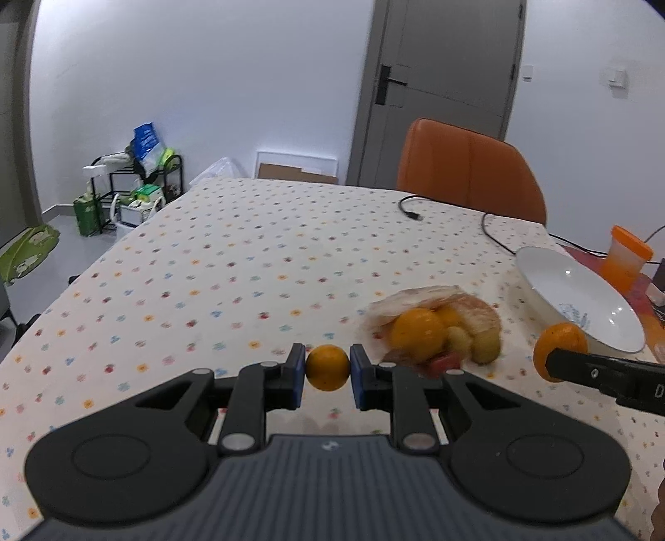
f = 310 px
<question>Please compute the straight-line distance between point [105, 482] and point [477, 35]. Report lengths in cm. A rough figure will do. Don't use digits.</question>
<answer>one hundred ninety-eight centimetres</answer>
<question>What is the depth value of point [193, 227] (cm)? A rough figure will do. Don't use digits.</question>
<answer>thirty-four centimetres</answer>
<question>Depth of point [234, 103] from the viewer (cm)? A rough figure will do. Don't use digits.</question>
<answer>one hundred forty-six centimetres</answer>
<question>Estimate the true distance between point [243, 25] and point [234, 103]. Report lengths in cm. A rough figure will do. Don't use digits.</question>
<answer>forty-eight centimetres</answer>
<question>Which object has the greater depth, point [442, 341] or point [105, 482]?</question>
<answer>point [442, 341]</answer>
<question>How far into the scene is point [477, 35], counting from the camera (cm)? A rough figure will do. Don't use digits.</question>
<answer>one hundred seventeen centimetres</answer>
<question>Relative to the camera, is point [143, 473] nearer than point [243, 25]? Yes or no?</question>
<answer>yes</answer>
